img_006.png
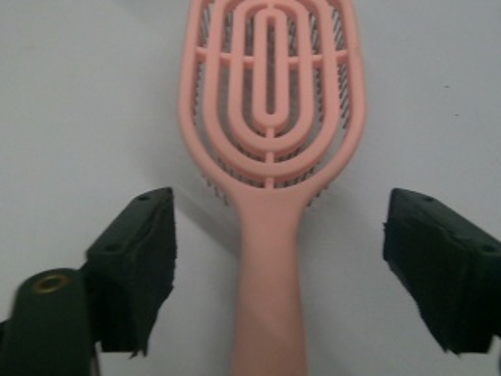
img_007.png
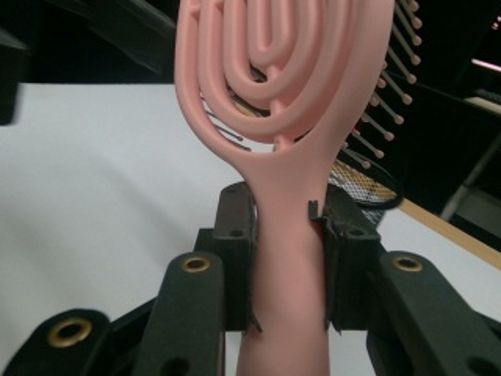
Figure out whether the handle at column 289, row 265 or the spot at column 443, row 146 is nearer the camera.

the handle at column 289, row 265

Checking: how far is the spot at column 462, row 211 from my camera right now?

around 158.8 centimeters

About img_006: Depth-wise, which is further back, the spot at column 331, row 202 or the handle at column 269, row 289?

the spot at column 331, row 202

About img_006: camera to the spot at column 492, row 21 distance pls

around 21.6 centimeters

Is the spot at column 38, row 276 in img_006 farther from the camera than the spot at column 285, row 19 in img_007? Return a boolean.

false

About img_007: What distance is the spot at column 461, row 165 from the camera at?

around 150.8 centimeters

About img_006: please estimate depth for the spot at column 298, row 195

around 12.1 centimeters

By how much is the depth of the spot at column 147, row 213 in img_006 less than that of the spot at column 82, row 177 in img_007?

22.5 centimeters

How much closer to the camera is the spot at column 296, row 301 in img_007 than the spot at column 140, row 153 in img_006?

7.9 centimeters

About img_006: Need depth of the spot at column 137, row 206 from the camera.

around 8.5 centimeters

